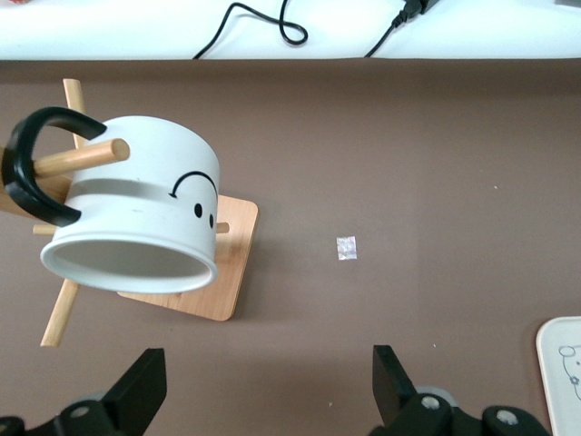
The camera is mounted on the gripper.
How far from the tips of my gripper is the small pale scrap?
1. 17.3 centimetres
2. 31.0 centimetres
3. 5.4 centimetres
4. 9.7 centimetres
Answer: 2.
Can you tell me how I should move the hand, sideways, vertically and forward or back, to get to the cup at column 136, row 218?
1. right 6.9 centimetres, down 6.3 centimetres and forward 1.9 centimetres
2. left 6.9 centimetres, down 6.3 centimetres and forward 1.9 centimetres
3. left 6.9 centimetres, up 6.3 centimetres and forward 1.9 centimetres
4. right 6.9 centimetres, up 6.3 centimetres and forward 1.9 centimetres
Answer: 3.
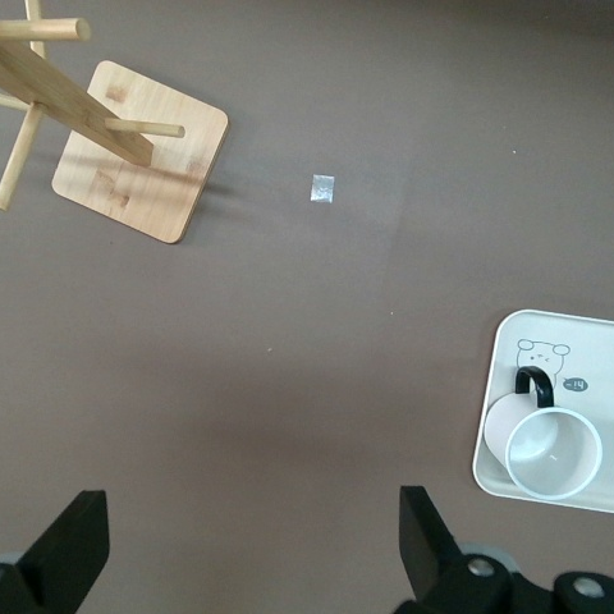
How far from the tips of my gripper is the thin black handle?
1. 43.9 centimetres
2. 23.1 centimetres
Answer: 1.
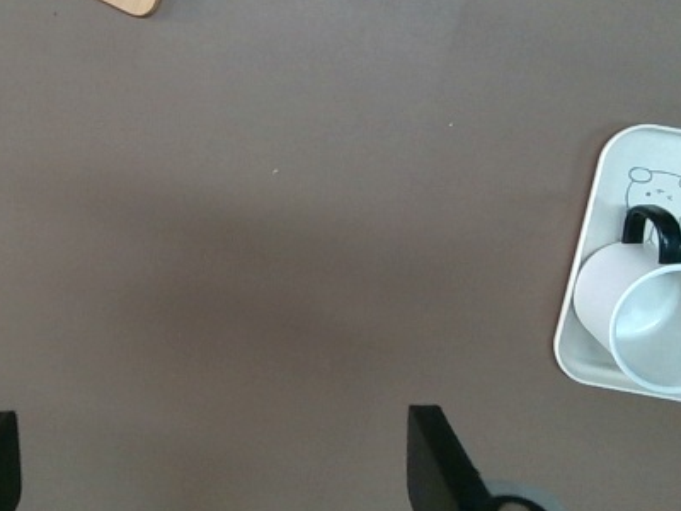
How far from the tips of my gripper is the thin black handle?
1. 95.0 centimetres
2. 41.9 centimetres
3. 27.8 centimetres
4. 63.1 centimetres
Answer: 2.
